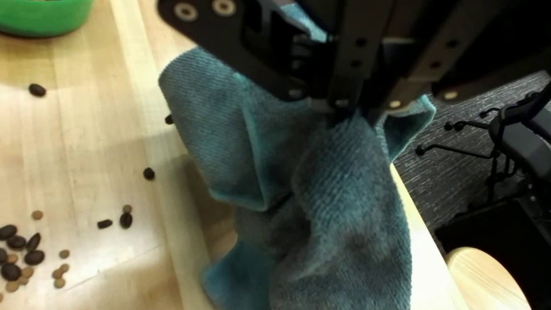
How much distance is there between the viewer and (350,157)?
122 mm

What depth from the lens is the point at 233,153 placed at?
0.177 metres

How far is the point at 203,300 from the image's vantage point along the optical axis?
248 millimetres

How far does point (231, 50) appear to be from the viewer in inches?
3.69

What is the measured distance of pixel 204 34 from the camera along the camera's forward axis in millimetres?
88

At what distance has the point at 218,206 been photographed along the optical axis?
28.2 cm

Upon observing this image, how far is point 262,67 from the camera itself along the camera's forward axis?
10.0 centimetres

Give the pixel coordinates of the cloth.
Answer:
[345, 216]

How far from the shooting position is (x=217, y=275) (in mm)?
242
